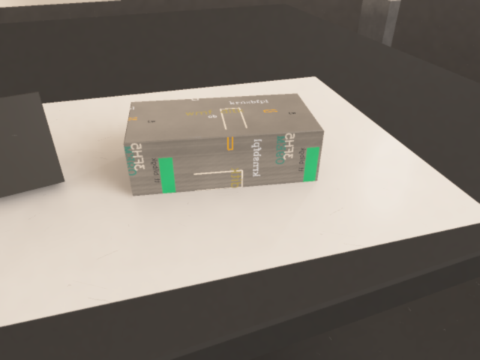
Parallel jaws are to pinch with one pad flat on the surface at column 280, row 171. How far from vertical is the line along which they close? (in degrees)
90°
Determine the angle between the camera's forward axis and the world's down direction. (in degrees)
56°
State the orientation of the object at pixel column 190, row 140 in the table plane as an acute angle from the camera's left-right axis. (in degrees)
9°
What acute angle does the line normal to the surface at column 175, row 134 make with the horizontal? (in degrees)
90°
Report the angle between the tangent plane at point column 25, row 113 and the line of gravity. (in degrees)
24°
